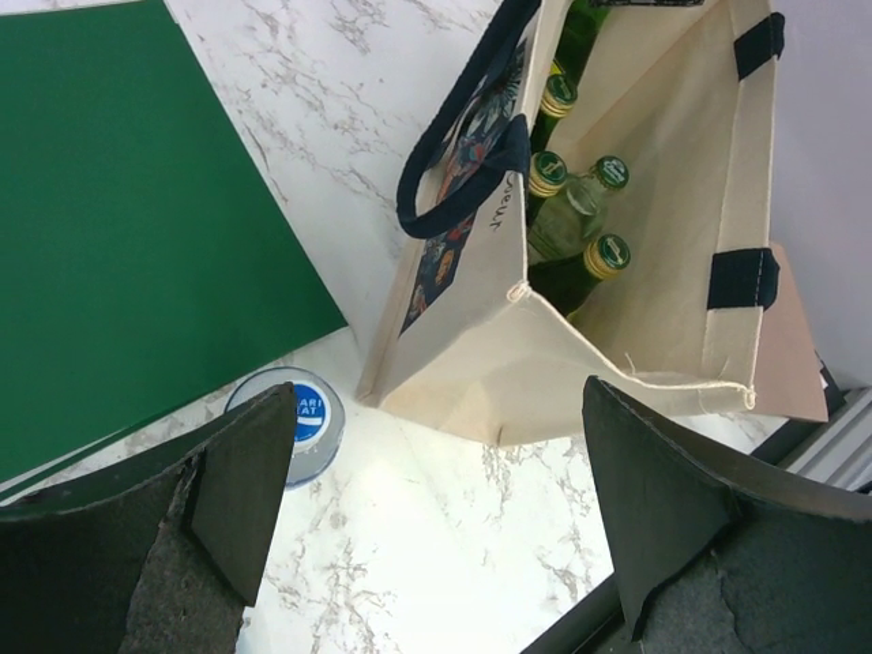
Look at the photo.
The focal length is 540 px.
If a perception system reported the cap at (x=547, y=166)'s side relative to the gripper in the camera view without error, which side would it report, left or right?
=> right
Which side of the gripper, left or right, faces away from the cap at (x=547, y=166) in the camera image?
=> left
